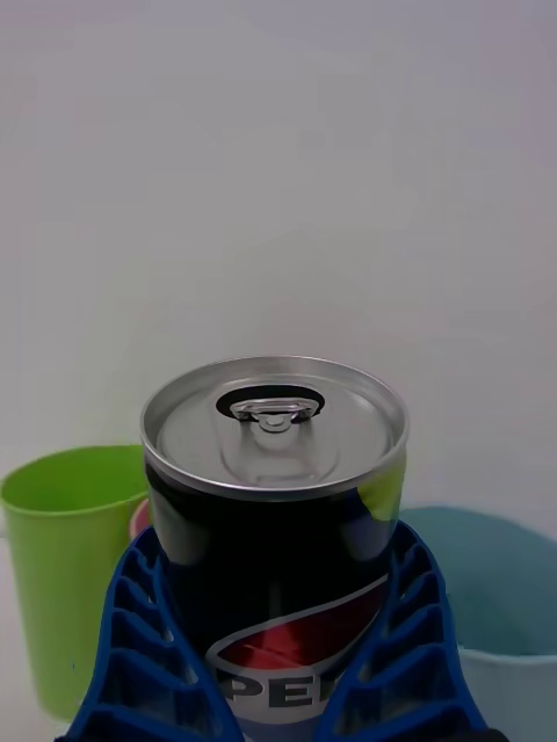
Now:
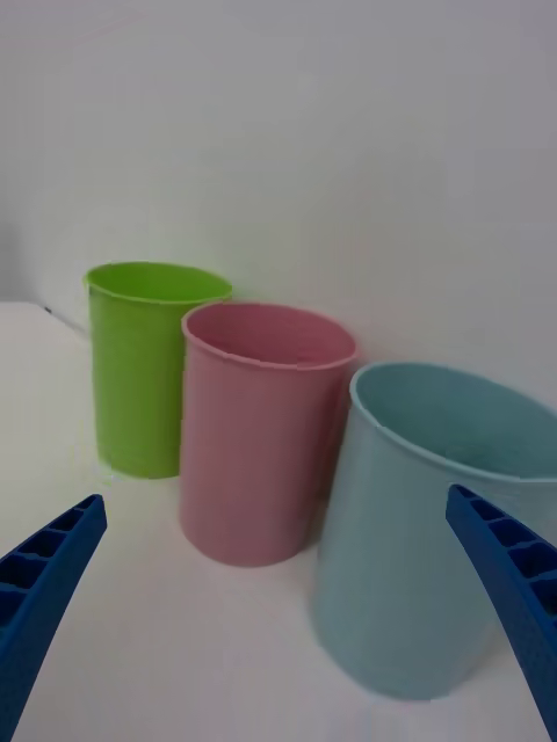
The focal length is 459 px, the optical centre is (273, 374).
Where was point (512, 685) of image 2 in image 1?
out of view
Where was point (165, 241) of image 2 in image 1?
[81, 418]
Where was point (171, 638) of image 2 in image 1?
out of view
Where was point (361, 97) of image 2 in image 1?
[267, 261]
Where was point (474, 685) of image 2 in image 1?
out of view
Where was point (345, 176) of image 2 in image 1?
[267, 333]
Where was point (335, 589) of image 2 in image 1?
out of view
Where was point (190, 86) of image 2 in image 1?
[85, 265]
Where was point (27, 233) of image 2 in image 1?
out of view
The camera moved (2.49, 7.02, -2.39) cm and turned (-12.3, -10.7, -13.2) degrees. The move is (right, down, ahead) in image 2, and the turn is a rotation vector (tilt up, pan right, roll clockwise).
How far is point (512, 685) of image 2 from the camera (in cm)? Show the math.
Match in image 1: out of view, so can't triangulate
Depth by eye ~ 37.4 cm
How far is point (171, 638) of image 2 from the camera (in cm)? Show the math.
Match in image 1: out of view, so can't triangulate
Depth by eye ~ 36.9 cm
